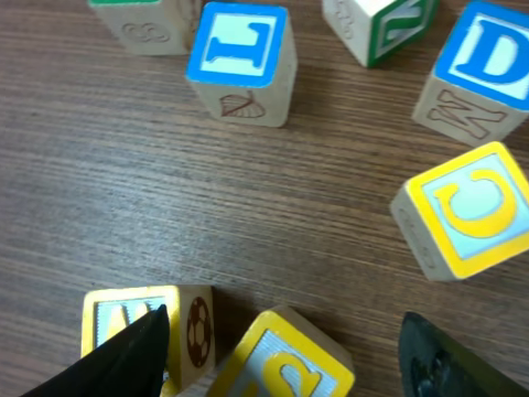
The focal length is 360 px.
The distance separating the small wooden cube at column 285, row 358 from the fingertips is 0.7 centimeters.
